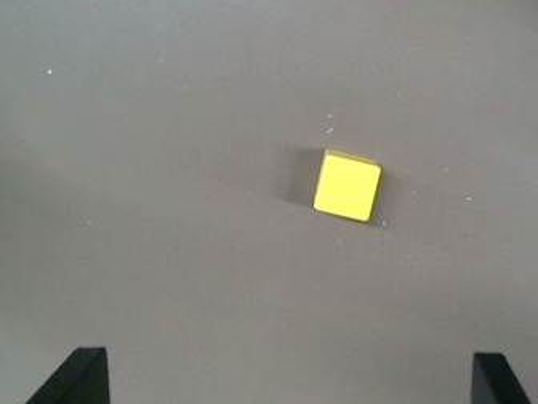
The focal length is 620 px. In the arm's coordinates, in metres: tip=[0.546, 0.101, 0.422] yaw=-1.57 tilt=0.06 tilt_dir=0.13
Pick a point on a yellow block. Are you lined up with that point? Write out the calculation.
Yellow block: at (349, 178)
Going straight down, the gripper lands at: (323, 184)
Offset right in the picture ~ 0.023 m
Offset up in the picture ~ 0.004 m
Picture right, in the arm's axes = (cos(yaw), sin(yaw)) = (cos(-1.57), sin(-1.57)) = (0.001, -1.000)
Picture up, in the arm's axes = (-sin(yaw), cos(yaw)) = (1.000, 0.001)
Move = offset right * picture right + offset up * picture up = 0.023 * (0.001, -1.000) + 0.004 * (1.000, 0.001) = (0.004, -0.023) m
New position = tip + move = (0.546, 0.101) + (0.004, -0.023) = (0.550, 0.078) m
Length of the move = sqrt(0.004**2 + (-0.023)**2) = 0.023 m
Lined up (within 0.02 m)? 0.023 >= 0.02, so no
